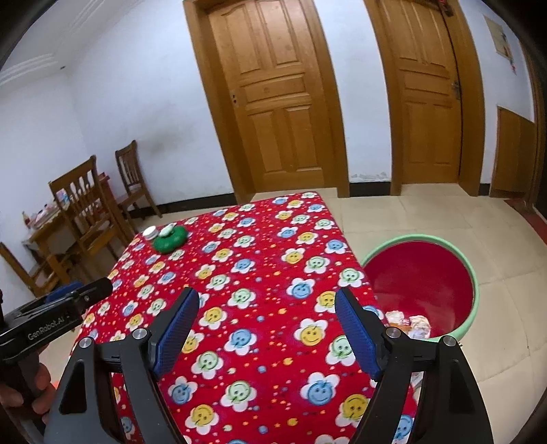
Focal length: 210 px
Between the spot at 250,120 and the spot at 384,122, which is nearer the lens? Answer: I'd say the spot at 384,122.
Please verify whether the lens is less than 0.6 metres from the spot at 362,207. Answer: no
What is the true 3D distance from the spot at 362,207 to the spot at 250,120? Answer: It's about 1.16 metres.
